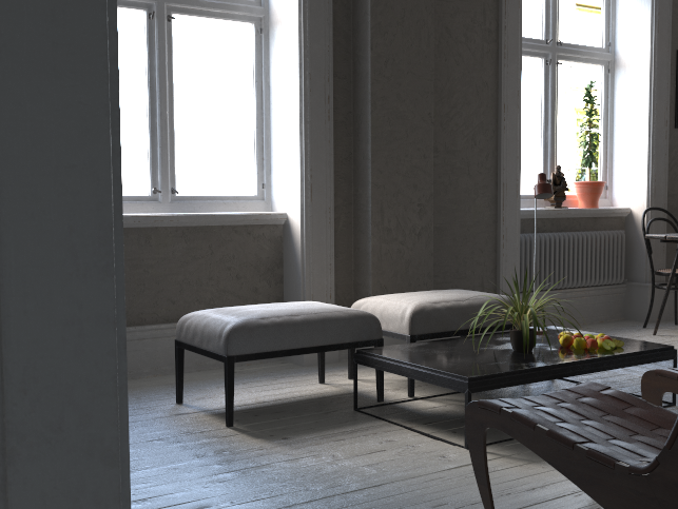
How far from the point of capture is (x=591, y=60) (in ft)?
23.9

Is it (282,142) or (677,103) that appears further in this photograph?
(677,103)

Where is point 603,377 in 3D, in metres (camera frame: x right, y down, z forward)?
(1.47, 0.69, 5.07)

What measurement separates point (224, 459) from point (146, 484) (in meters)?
0.37

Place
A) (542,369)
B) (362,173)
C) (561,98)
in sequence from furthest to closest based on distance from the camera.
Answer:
1. (561,98)
2. (362,173)
3. (542,369)

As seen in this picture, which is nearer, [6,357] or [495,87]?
[6,357]

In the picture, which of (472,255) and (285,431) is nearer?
(285,431)

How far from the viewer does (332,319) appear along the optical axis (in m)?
4.42

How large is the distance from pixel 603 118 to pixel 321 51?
9.58 ft

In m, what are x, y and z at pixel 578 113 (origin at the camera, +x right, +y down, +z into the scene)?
(3.17, -1.88, 12.17)

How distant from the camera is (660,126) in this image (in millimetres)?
7136

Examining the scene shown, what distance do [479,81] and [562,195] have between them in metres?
1.28

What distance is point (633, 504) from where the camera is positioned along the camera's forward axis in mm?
2377

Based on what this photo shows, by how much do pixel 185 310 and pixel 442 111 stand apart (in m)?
2.08

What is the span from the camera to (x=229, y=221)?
5.50m

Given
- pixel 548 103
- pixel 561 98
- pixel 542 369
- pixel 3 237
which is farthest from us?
pixel 561 98

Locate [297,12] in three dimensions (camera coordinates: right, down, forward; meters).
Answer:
(-0.23, -1.40, 5.46)

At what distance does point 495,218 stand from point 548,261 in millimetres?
717

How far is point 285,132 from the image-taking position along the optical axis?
5.65 m

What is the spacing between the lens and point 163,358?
5361 mm

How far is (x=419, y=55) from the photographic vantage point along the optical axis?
568cm

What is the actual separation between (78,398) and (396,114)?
4.31 metres

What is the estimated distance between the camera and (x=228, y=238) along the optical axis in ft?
18.2
